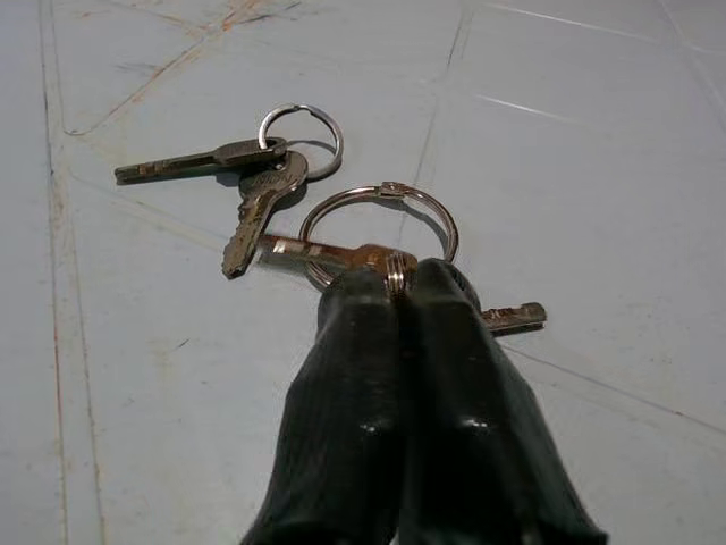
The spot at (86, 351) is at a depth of 3.7 inches.
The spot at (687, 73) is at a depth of 8.1 inches.
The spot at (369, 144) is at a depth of 5.9 inches.
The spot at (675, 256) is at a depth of 4.9 inches.
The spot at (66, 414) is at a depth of 3.4 inches.
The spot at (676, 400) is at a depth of 3.7 inches.
